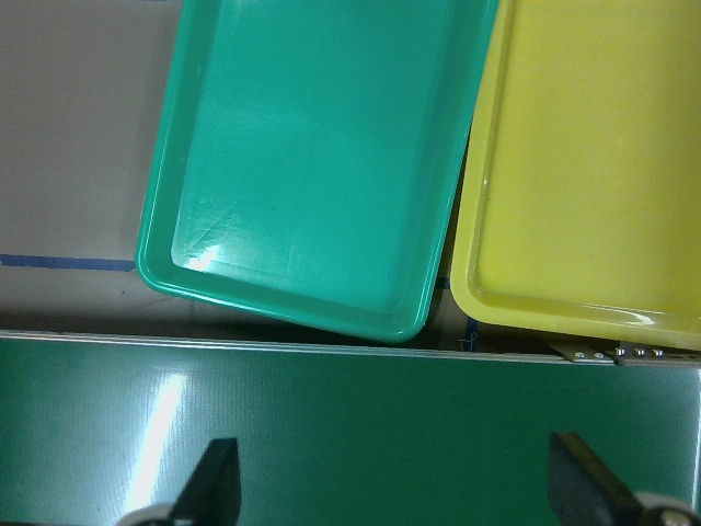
Along the camera's viewing axis, the spot at pixel x=441, y=424 is 0.385 m out.
When the spot at pixel x=67, y=218 and the spot at pixel x=386, y=365 are compared by distance to the camera, the closer is the spot at pixel x=386, y=365.
From the viewpoint of this photo, the spot at pixel x=330, y=172 is 0.442 m away.
The z-distance from the camera to the spot at pixel x=318, y=147 is 0.442 m.
